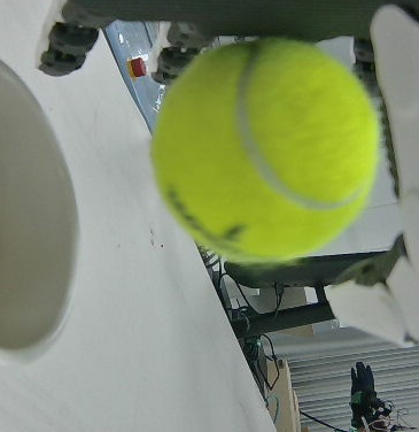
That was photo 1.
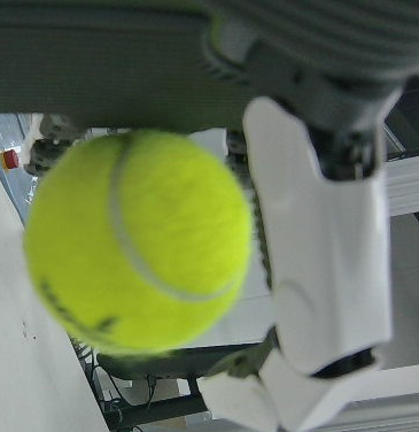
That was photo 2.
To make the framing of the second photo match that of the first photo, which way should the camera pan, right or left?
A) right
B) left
B)

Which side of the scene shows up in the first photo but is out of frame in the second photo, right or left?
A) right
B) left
B)

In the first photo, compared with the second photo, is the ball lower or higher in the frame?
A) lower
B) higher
B)

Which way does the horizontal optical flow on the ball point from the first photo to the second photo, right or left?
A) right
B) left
B)

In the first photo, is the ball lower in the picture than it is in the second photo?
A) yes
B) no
B)

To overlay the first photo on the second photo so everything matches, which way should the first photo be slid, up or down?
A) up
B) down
B)

